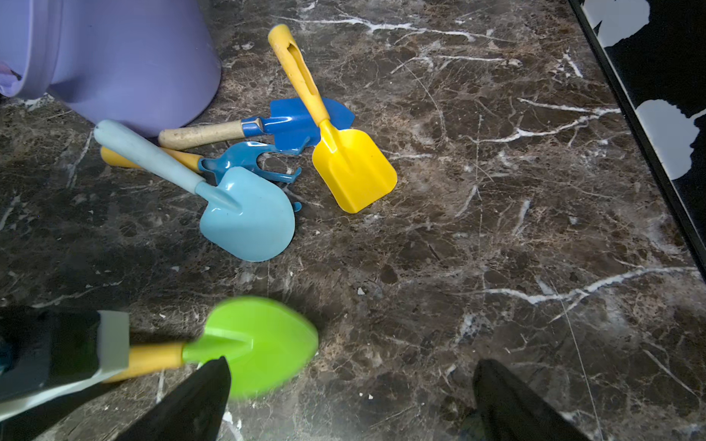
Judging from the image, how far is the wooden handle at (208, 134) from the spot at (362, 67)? 20.2cm
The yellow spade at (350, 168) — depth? 26.9cm
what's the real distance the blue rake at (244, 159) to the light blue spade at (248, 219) 6.5cm
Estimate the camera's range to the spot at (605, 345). 22.4cm
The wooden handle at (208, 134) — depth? 27.3cm
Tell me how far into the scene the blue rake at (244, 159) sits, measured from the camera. 27.4cm
